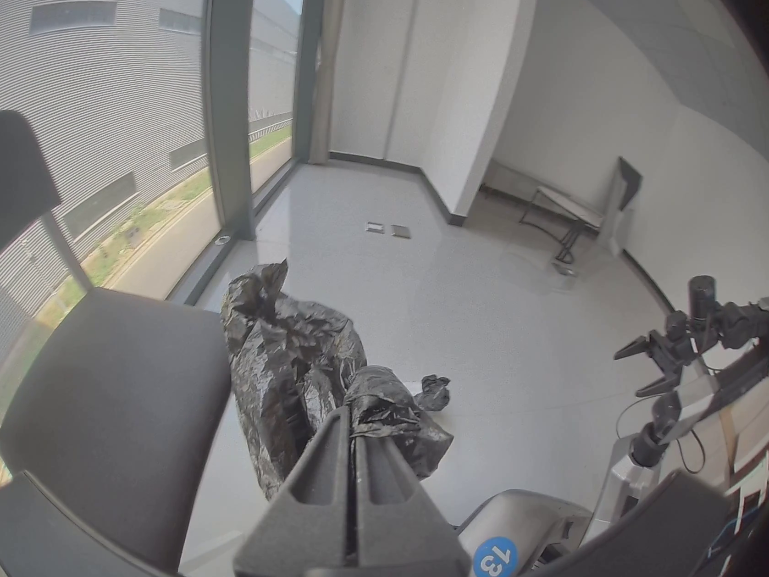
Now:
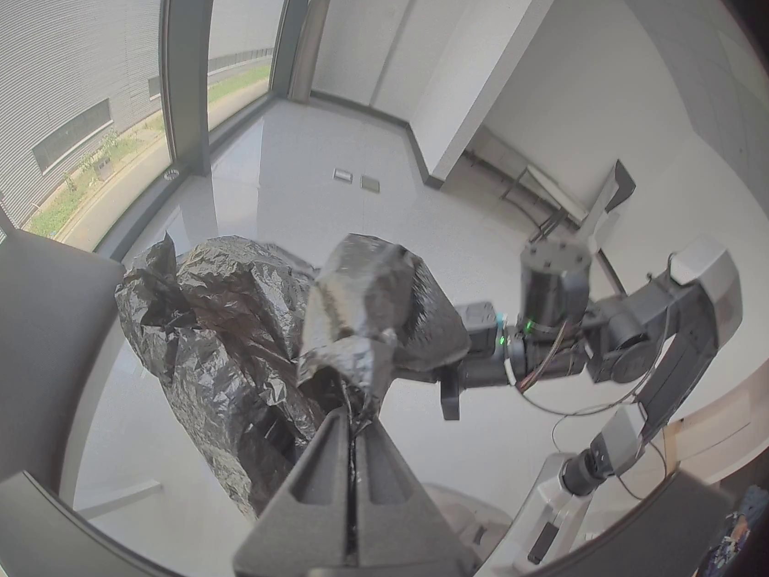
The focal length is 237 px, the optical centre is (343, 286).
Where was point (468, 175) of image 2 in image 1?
[486, 207]
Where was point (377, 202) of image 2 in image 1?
[409, 248]
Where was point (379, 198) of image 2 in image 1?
[411, 243]
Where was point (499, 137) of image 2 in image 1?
[506, 165]
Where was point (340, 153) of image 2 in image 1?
[366, 206]
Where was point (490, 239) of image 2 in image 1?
[518, 264]
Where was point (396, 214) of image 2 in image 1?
[429, 256]
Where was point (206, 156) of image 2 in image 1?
[251, 220]
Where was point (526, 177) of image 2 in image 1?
[539, 197]
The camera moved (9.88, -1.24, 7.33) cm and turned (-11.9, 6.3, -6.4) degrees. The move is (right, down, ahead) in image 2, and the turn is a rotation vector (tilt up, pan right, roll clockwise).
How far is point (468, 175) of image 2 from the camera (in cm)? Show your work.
Match in image 1: (486, 207)
Lens distortion: too large to triangulate
Estimated depth: about 205.3 cm
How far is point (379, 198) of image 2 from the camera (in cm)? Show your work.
Match in image 1: (411, 243)
Lens distortion: small
With the camera's turn undone = (411, 243) rotated by (11.9, -6.3, 6.4) degrees = (394, 198)
Shift in x = 394 - 379 = 15 px
Pixels from centre = 394 - 343 = 51 px
Depth = (focal length * move right - pixels from centre * move ahead) / shift = (237 * 9.88 - 51 * 7.33) / 15 = (2341.56 - 373.83) / 15 = 1967.73 / 15 = 131.2 cm
